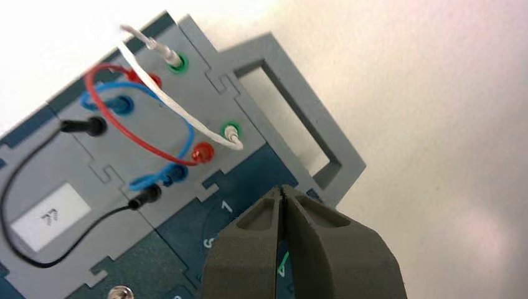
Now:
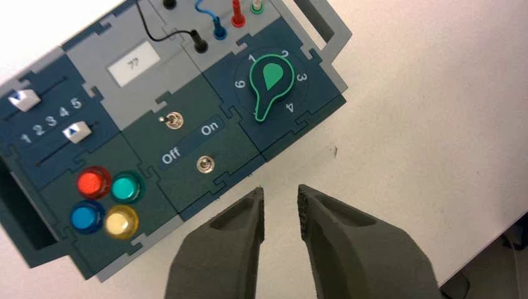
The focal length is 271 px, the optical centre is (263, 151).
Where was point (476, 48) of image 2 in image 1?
[502, 126]
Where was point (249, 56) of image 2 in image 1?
[222, 203]
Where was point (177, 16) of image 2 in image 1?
[110, 147]
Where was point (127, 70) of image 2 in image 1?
[43, 227]
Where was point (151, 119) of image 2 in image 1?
[86, 295]
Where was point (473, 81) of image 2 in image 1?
[495, 167]
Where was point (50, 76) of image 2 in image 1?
out of view
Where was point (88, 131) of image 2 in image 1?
out of view
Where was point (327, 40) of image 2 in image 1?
[330, 158]
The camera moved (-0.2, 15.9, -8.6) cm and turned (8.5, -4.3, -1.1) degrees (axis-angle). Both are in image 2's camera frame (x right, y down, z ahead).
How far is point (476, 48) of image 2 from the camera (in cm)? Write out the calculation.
Same point in image 1: (502, 126)
Lens distortion: small
Corrected for the turn = (502, 126) rotated by (-8.5, 4.3, 1.1) degrees = (540, 171)
Disparity in y = 171 - 48 = 123 px
Pixels from centre = 171 - 151 = 20 px
Depth = (focal length * move down - pixels from centre * move ahead) / disparity = (271 * 15.9 - 20 * (-8.6)) / 123 = (4308.9 - (-172)) / 123 = 4480.9 / 123 = 36.4 cm
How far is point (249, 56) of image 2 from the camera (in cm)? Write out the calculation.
Same point in image 1: (222, 203)
Lens distortion: small
Corrected for the turn = (222, 203) rotated by (-8.5, 4.3, 1.1) degrees = (240, 245)
Disparity in y = 245 - 56 = 189 px
Pixels from centre = 245 - 151 = 94 px
Depth = (focal length * move down - pixels from centre * move ahead) / disparity = (271 * 15.9 - 94 * (-8.6)) / 189 = (4308.9 - (-808.4)) / 189 = 5117.3 / 189 = 27.1 cm
